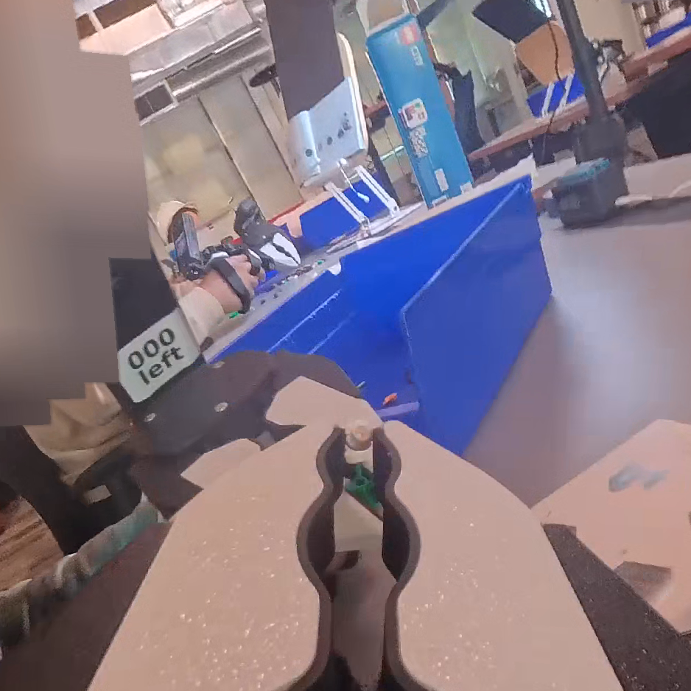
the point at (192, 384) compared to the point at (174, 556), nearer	the point at (174, 556)
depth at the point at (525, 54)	294.7 centimeters
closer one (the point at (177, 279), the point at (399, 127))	the point at (399, 127)
